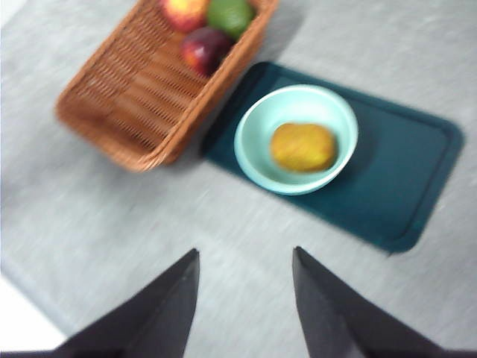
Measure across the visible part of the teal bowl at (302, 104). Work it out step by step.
Physical size: about 12.3 cm
Opposite edges: (253, 181), (338, 96)
Apparent size = sqrt((338 - 253)^2 + (181 - 96)^2) = 120 px
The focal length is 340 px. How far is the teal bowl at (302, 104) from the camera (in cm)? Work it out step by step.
Depth = focal length * physical size / apparent size = 340 * 12.3 / 120 = 34.9 cm
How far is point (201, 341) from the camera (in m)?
0.346
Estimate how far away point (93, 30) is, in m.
0.569
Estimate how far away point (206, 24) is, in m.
0.456
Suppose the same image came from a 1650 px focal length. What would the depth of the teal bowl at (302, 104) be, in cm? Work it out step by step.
Depth = focal length * physical size / apparent size = 1650 * 12.3 / 120 = 169.1 cm
